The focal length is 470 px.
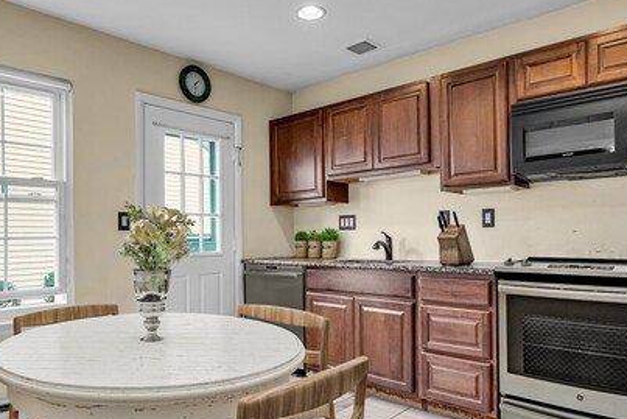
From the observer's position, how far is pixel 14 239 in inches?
111

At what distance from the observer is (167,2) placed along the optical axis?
2.86 m

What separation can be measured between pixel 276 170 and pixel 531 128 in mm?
2228

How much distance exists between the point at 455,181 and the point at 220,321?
1.91 metres

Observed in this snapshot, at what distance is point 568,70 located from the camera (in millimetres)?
2814

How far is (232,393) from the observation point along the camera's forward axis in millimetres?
1222

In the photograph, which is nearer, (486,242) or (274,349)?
(274,349)

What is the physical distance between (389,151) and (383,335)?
4.39ft

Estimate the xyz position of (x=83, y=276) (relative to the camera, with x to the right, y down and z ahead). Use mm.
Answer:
(-1517, 444, 3054)

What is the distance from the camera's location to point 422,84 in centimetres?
342

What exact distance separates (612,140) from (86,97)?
316cm

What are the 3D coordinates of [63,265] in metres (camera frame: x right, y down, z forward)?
(-1.62, 0.37, 3.00)

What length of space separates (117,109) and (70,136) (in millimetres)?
393

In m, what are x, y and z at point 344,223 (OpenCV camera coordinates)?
(0.27, 0.13, 4.21)

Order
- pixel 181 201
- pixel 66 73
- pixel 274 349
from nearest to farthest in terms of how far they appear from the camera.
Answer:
1. pixel 274 349
2. pixel 66 73
3. pixel 181 201

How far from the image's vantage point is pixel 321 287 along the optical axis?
11.6ft

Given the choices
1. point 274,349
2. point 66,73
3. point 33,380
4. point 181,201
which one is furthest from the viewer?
point 181,201

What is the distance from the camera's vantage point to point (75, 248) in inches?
119

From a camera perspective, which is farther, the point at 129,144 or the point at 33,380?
the point at 129,144

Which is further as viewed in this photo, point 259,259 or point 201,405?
point 259,259

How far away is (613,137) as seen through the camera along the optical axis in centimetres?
258

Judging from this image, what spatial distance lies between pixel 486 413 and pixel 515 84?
1974mm

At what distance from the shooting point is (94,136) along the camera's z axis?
317cm
